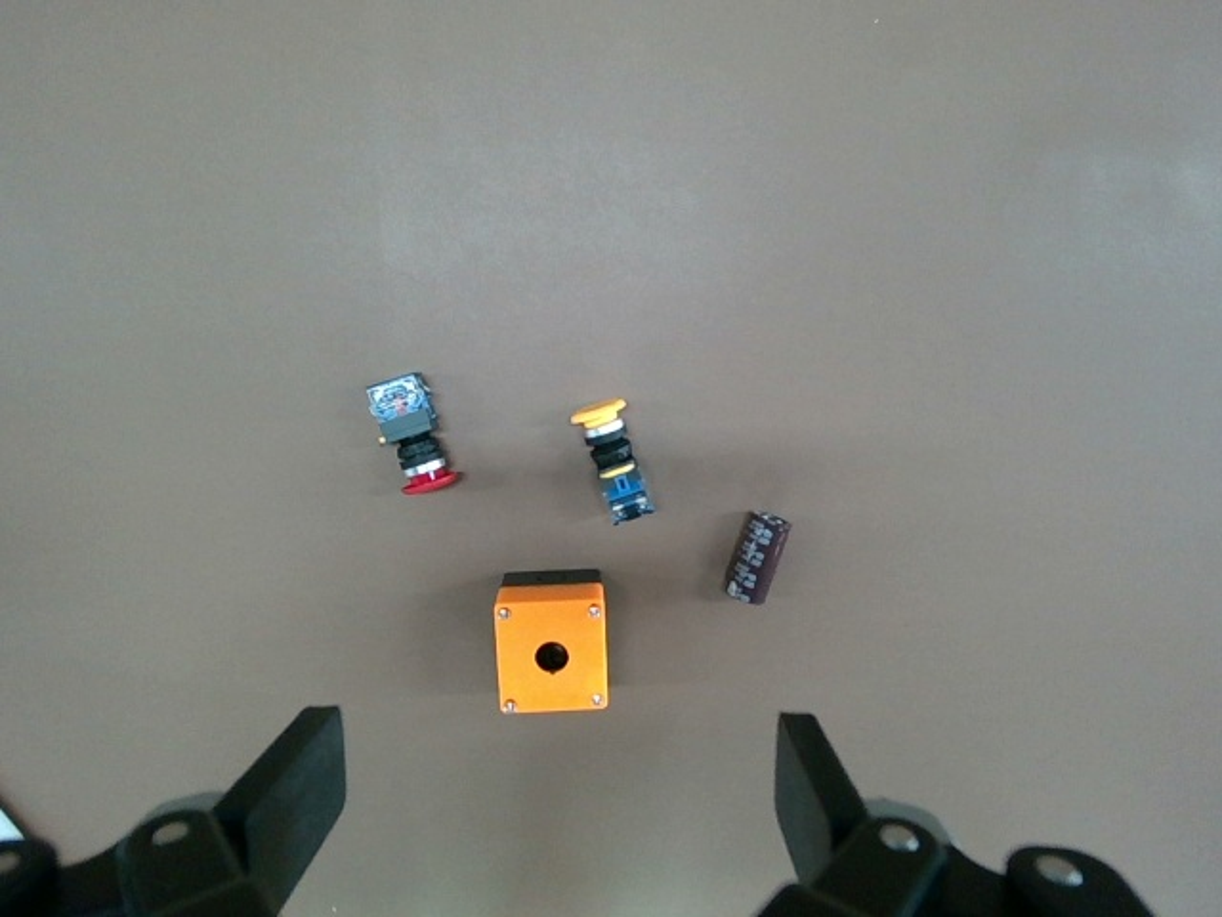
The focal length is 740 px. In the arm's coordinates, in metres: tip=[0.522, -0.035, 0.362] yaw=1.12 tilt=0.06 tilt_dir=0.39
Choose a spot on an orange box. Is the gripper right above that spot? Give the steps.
Orange box: at (548, 612)
Where the gripper would land: (572, 465)
Gap right in the image ≈ -0.018 m
Gap up in the image ≈ -0.087 m
Image right, in the arm's axes = (cos(yaw), sin(yaw)) = (cos(1.12), sin(1.12)) = (0.436, 0.900)
Image up, in the arm's axes = (-sin(yaw), cos(yaw)) = (-0.900, 0.436)
Move = gap right × image right + gap up × image up = -0.018 × (0.436, 0.900) + (-0.087) × (-0.900, 0.436) = (0.070, -0.054) m
Target = tip + move = (0.522, -0.035) + (0.070, -0.054) = (0.592, -0.089) m
Distance to move = √(0.070² + (-0.054)²) = 0.088 m
Lined up (within 0.02 m)? 0.088 ≥ 0.02, so no
